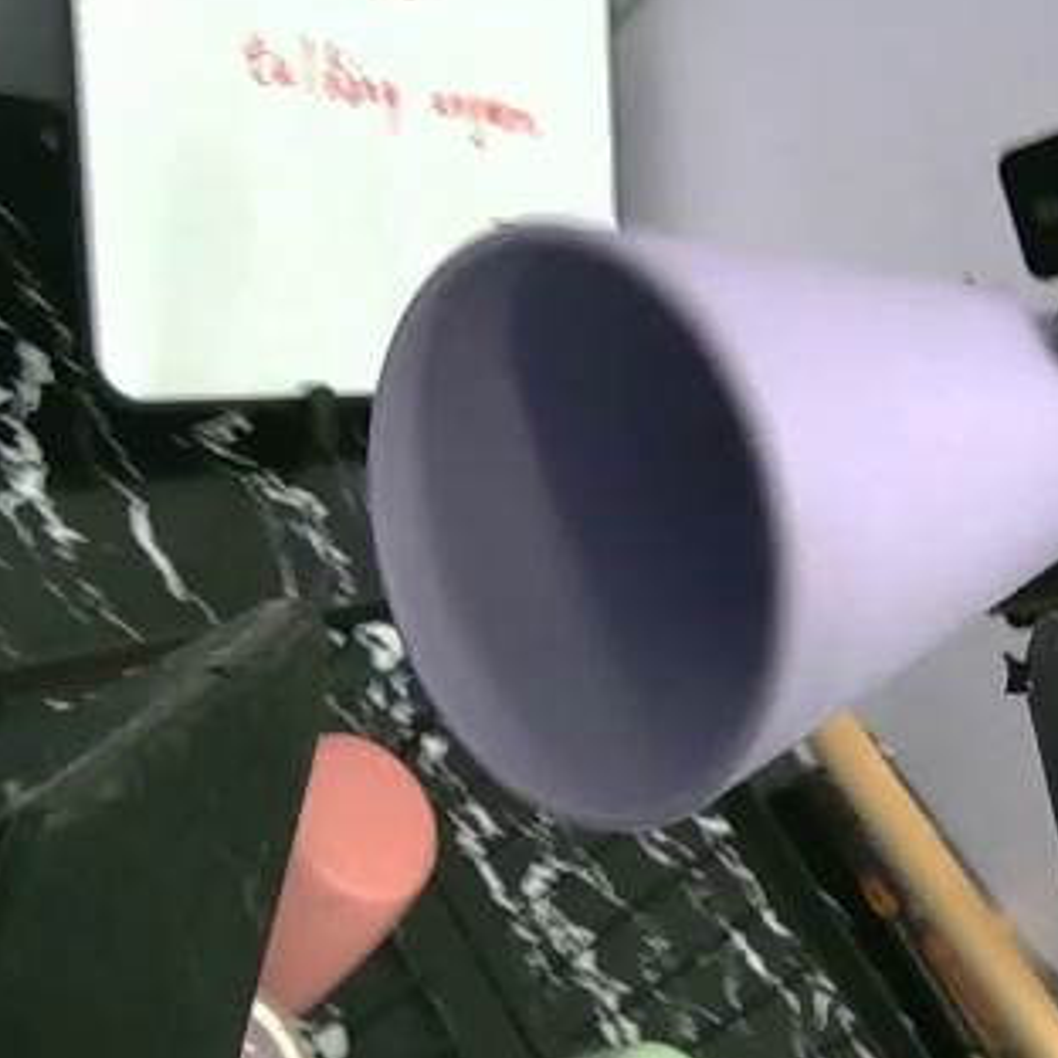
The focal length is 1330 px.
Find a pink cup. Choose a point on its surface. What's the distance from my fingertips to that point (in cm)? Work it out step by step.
Where the fingertips would meet: at (679, 645), depth ≈ 14.9 cm
Pink cup: at (364, 849), depth ≈ 36.7 cm
Ahead = object depth − fingertip depth = 36.7 − 14.9 = 21.8 cm
Right of the fingertips ≈ -9.0 cm
Down from the fingertips ≈ 8.5 cm
Straight-line distance = √(ahead² + right² + down²) = √(21.8² + (-9.0)² + 8.5²) = 25.1 cm
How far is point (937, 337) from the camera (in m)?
0.209
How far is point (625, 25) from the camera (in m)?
0.925
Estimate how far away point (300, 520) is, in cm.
63.7
